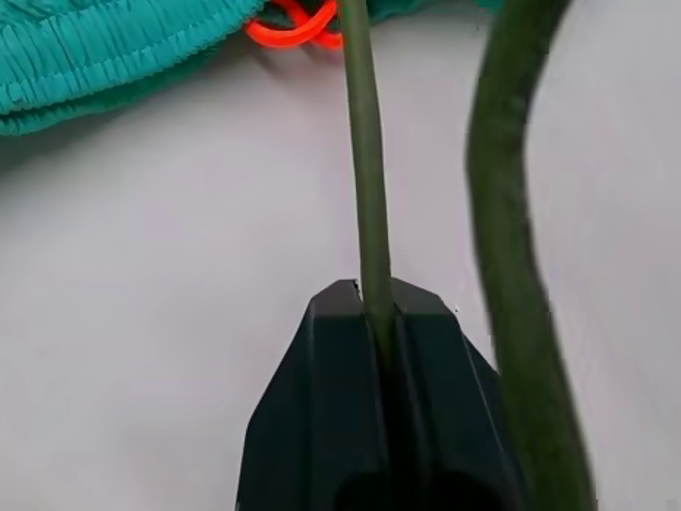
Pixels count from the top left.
Find the gathered waistband. Give the pixel, then the depth in cm. If something is missing from the image, reply "n/a".
(68,30), 15.3 cm
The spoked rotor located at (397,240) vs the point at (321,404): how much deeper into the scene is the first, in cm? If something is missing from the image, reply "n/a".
n/a
